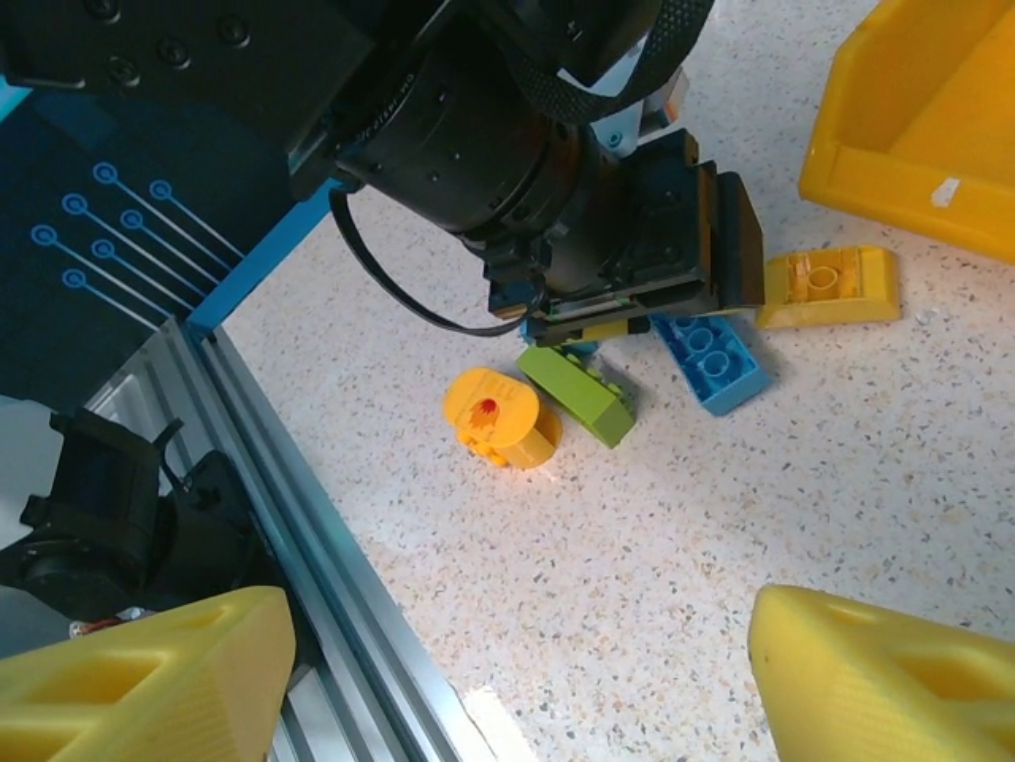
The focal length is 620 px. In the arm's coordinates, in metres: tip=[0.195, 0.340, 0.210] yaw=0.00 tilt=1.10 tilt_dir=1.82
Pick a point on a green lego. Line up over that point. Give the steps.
Green lego: at (593, 404)
Where the gripper would land: (740, 724)
Offset right in the image ≈ -0.038 m
Offset up in the image ≈ 0.138 m
Image right, in the arm's axes = (cos(yaw), sin(yaw)) = (cos(0.00), sin(0.00)) = (1.000, 0.000)
Image up, in the arm's axes = (-sin(yaw), cos(yaw)) = (0.000, 1.000)
Move = offset right · image right + offset up · image up = -0.038 · (1.000, 0.000) + 0.138 · (0.000, 1.000) = (-0.038, 0.138) m
Goal = tip + move = (0.195, 0.340) + (-0.038, 0.138) = (0.157, 0.478) m
Distance to move = √((-0.038)² + 0.138²) = 0.143 m
Already lined up (within 0.02 m)? 0.143 ≥ 0.02, so no
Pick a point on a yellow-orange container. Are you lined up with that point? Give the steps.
Yellow-orange container: at (914, 130)
Where the gripper would land: (740, 724)
Offset right in the image ≈ 0.144 m
Offset up in the image ≈ 0.268 m
Image right, in the arm's axes = (cos(yaw), sin(yaw)) = (cos(0.00), sin(0.00)) = (1.000, 0.000)
Image up, in the arm's axes = (-sin(yaw), cos(yaw)) = (0.000, 1.000)
Move = offset right · image right + offset up · image up = 0.144 · (1.000, 0.000) + 0.268 · (0.000, 1.000) = (0.144, 0.268) m
Goal = tip + move = (0.195, 0.340) + (0.144, 0.268) = (0.339, 0.608) m
Distance to move = √(0.144² + 0.268²) = 0.304 m
Lined up (within 0.02 m)? 0.304 ≥ 0.02, so no
